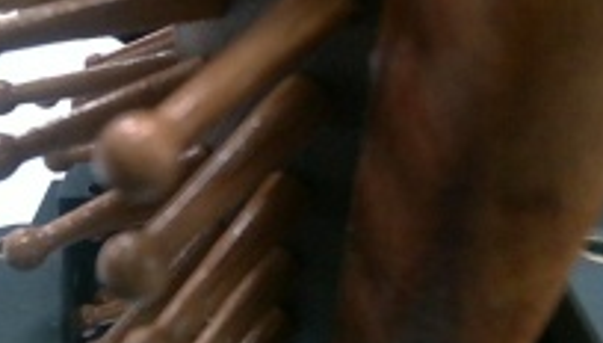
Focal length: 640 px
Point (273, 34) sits 0.053 m from the camera.
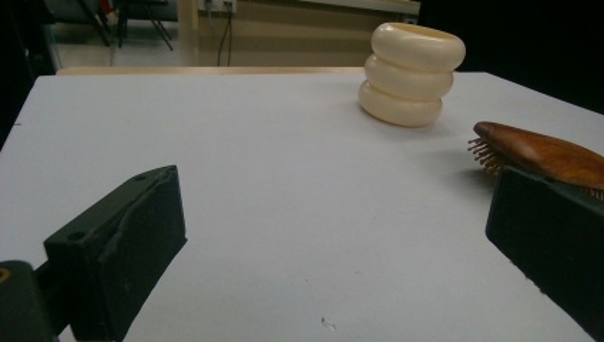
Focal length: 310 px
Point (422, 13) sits 1.504 m from the camera.
